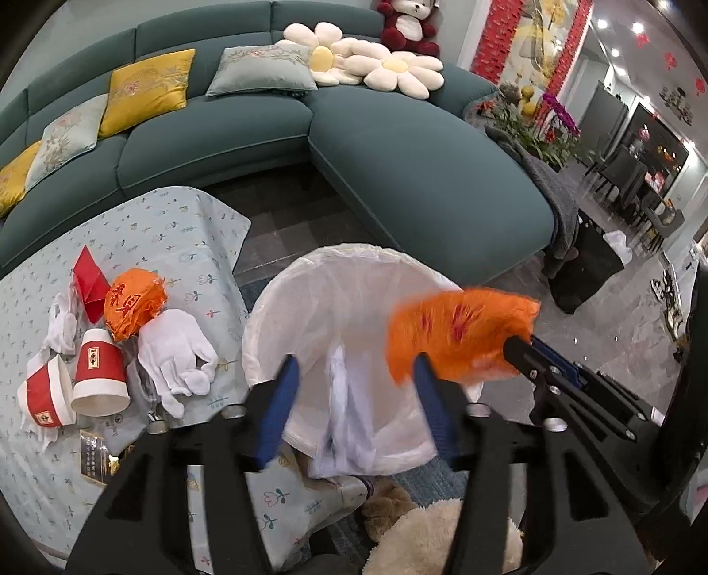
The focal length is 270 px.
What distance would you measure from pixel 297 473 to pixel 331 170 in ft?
2.44

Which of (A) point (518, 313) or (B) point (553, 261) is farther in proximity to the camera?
(B) point (553, 261)

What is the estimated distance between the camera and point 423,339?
203 millimetres

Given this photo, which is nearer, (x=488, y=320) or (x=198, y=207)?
(x=488, y=320)

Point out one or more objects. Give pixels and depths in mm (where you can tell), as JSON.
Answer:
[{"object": "bench", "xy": [177, 230], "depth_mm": 335}, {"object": "lined trash bin", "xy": [283, 319], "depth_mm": 307}, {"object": "white paper", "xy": [345, 416]}]

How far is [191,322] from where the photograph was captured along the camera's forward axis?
0.827 feet

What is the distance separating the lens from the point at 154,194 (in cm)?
37.8

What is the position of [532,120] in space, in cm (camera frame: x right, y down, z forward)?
(160.4, -151.2, 171.8)

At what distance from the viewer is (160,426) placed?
6.4 centimetres

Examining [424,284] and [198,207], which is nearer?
[424,284]

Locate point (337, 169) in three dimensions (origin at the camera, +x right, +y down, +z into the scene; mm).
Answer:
(-49, -334, 721)

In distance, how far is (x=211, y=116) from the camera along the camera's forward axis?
683 millimetres

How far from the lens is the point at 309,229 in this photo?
39.22 inches

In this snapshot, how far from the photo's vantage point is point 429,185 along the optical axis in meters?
0.58

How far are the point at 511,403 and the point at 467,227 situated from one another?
593 millimetres

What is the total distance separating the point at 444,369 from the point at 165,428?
0.18 metres

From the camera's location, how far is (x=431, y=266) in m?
0.53

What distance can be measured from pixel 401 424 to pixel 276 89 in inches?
43.83
